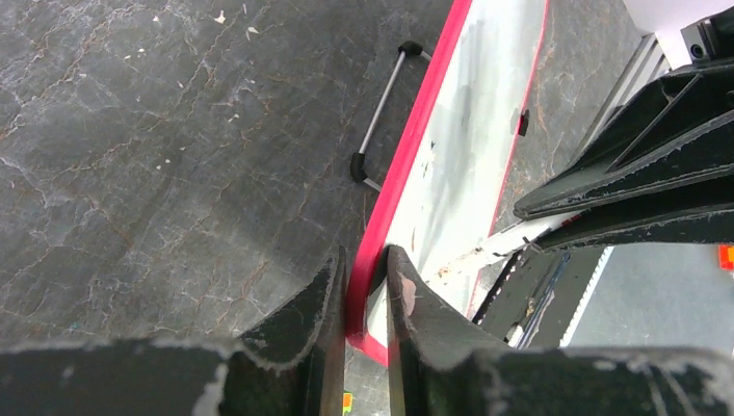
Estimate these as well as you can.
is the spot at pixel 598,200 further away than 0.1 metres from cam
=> Yes
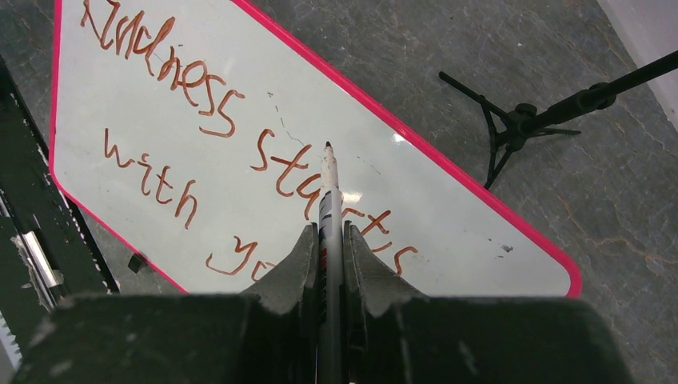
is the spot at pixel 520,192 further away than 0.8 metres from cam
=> No
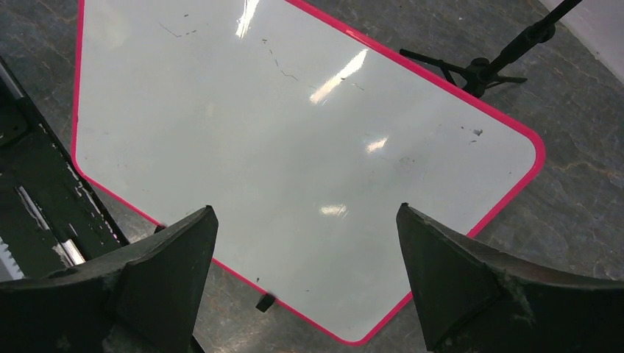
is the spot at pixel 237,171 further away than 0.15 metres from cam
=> Yes
